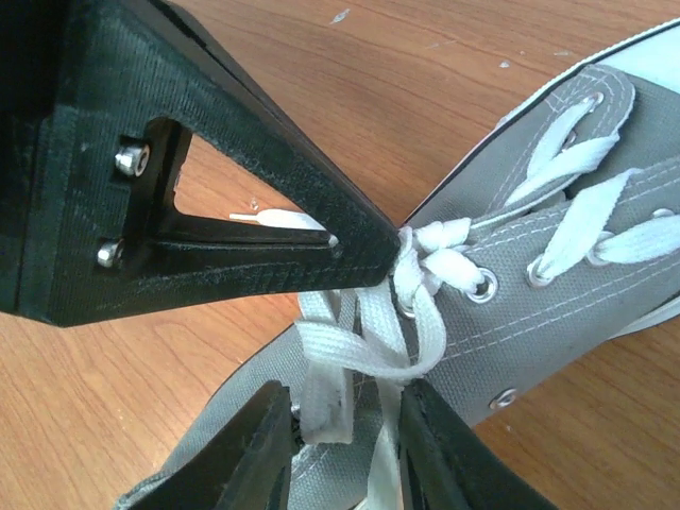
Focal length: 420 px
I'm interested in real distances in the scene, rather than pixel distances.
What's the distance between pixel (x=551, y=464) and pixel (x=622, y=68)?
~13.4 centimetres
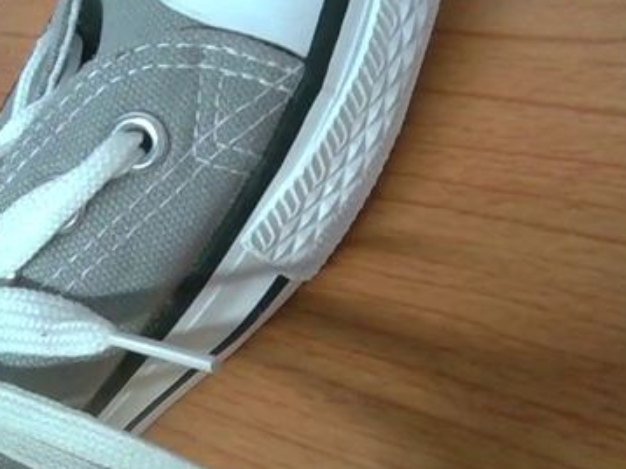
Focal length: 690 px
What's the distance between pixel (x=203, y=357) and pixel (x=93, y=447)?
~2.2 centimetres
